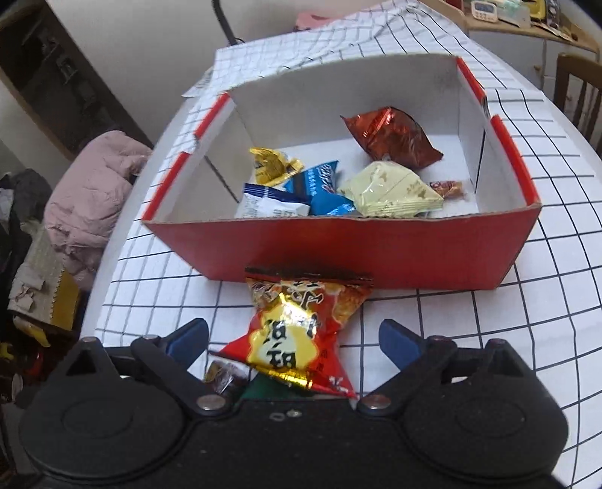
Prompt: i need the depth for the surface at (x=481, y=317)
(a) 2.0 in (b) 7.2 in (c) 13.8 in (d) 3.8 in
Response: (b) 7.2 in

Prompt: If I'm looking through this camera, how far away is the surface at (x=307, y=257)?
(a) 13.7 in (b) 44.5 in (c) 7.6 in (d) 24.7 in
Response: (c) 7.6 in

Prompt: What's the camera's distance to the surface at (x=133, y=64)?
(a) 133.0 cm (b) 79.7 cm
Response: (b) 79.7 cm

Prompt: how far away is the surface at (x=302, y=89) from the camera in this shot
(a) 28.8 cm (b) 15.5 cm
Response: (a) 28.8 cm

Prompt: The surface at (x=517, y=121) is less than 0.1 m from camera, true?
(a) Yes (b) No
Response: (b) No

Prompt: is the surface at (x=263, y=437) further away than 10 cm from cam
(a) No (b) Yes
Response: (a) No

